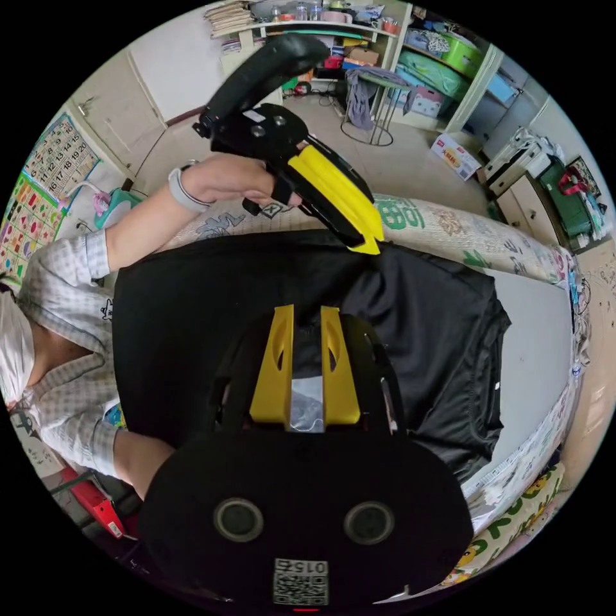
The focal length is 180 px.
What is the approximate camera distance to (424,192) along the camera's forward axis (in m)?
0.931

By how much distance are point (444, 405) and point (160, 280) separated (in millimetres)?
491

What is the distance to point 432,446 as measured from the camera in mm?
197

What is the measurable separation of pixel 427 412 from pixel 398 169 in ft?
4.812

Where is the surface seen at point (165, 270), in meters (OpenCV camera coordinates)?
(-0.230, -0.068, 0.234)

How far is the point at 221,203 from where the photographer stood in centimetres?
26.6

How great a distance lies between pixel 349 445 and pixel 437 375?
257 millimetres

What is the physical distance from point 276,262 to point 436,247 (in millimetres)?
283

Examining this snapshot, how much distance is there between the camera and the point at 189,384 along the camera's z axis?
21.1 cm

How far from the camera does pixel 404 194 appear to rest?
3.015 ft

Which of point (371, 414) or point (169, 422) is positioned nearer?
point (371, 414)

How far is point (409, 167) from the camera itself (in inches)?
37.87

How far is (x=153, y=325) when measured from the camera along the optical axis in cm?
22.2

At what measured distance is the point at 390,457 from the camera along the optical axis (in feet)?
0.133

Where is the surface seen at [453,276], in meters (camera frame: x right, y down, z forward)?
(0.228, -0.057, 0.225)

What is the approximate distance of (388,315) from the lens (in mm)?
226

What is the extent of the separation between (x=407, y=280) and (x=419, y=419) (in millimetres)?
202

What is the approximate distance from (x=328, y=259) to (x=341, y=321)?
0.152 m

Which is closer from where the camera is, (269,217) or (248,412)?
(248,412)

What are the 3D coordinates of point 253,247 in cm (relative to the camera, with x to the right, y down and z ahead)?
(-7.8, -9.3, 24.1)
